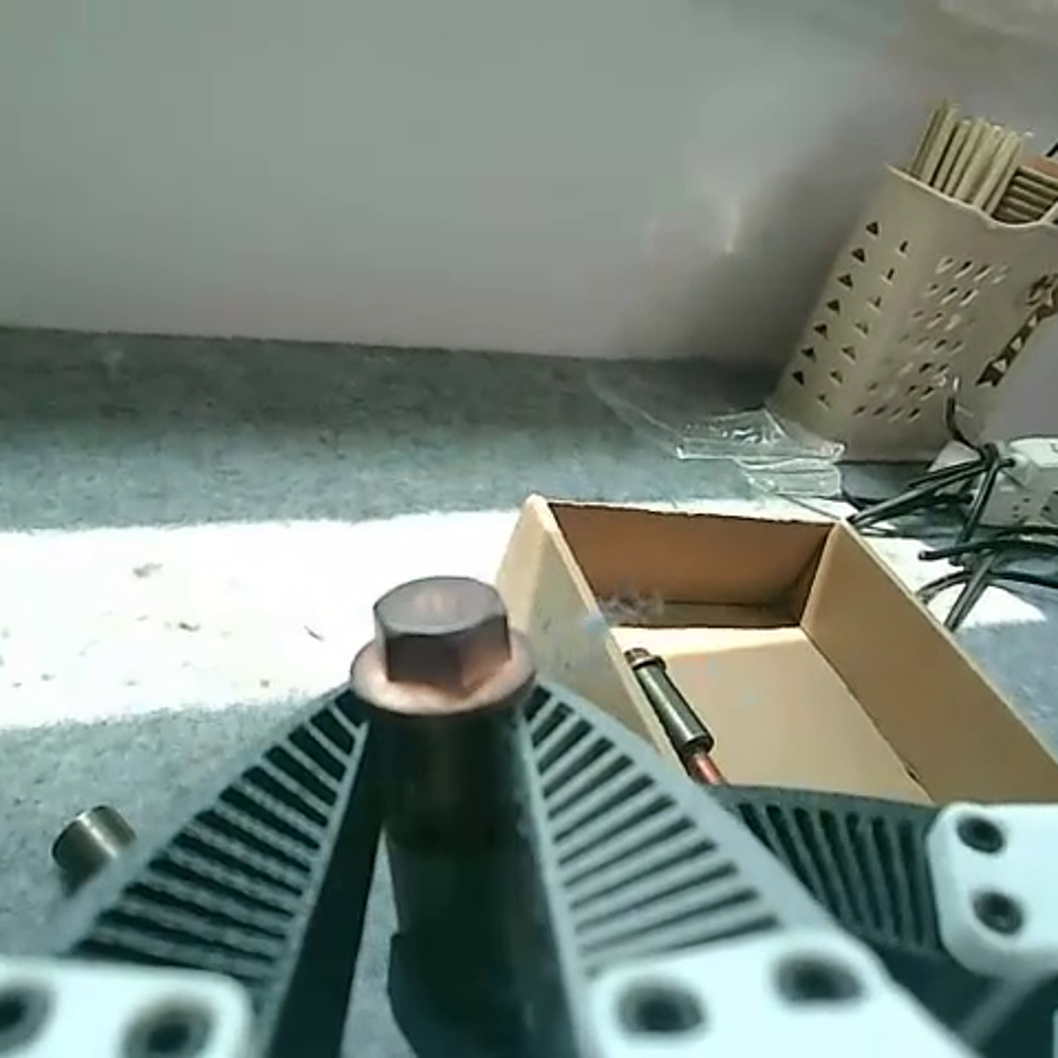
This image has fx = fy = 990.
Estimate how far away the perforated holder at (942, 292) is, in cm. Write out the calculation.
Real size ≈ 16.7 cm
Edge pixels: (850, 454), (992, 220)
Apparent size = √((992 - 850)² + (454 - 220)²) = 274 px
Depth = focal length · real size / apparent size = 990 · 16.7 / 274 = 60.3 cm
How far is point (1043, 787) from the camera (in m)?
0.373
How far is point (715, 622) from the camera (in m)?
0.470
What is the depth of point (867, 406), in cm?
65.7
